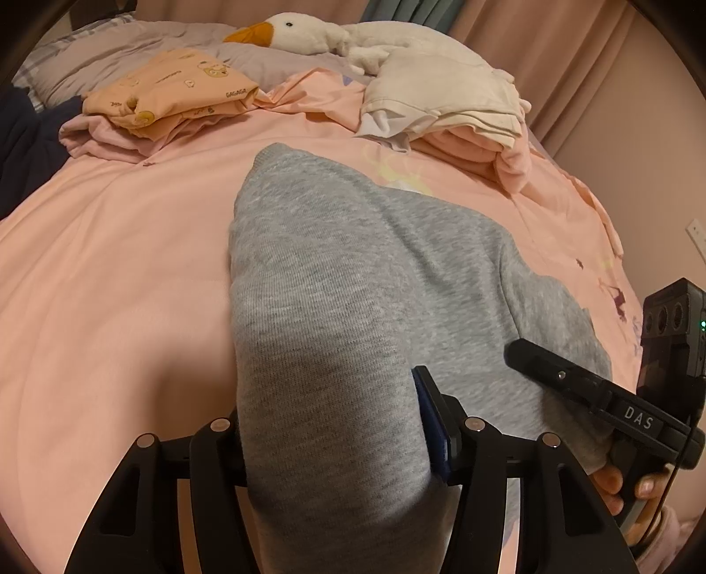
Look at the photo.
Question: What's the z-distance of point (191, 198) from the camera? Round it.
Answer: 17 cm

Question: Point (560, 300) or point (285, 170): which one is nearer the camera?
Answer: point (285, 170)

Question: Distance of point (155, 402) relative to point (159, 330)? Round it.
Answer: 4 cm

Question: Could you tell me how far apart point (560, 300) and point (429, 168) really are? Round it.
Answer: 25 cm

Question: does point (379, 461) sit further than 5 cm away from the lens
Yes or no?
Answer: yes

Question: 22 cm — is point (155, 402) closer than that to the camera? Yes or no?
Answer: yes

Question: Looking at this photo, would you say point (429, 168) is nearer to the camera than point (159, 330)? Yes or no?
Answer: no

